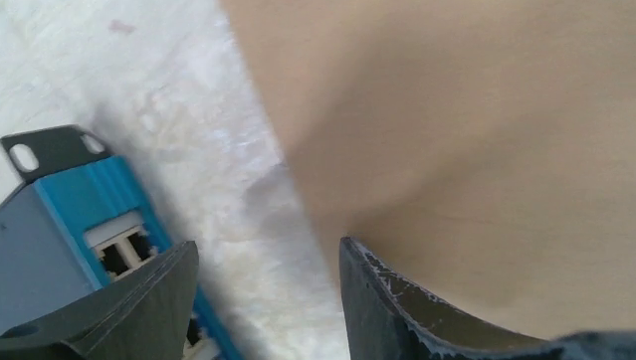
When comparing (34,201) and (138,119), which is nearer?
(34,201)

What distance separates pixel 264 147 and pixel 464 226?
0.074 meters

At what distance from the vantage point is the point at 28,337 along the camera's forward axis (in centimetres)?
6.3

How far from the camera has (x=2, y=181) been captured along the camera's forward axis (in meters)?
0.230

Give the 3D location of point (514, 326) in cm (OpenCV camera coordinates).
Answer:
(6.3, 4.7, 14.2)

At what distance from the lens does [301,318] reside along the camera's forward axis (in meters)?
0.174

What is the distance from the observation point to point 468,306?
14.6 cm

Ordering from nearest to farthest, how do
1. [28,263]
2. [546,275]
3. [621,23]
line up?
[621,23] < [546,275] < [28,263]

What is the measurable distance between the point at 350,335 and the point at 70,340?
7.9 cm

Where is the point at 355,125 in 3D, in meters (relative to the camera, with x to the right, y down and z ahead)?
(0.012, -0.018, 0.143)

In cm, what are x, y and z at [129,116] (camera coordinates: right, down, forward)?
(-8.2, -2.7, 18.0)

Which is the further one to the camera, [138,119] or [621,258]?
[138,119]

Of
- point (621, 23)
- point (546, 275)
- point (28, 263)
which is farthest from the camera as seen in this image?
point (28, 263)

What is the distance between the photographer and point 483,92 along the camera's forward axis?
12.6 cm

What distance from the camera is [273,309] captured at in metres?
0.179

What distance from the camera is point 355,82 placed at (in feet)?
0.456

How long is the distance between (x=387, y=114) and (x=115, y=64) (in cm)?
11.7

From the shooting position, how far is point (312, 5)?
0.450 feet

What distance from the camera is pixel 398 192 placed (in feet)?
0.472

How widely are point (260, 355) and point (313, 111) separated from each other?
112mm

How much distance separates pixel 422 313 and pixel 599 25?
0.287 ft

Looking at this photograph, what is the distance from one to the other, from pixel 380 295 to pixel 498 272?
6.3 centimetres

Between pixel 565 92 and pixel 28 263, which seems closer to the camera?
pixel 565 92
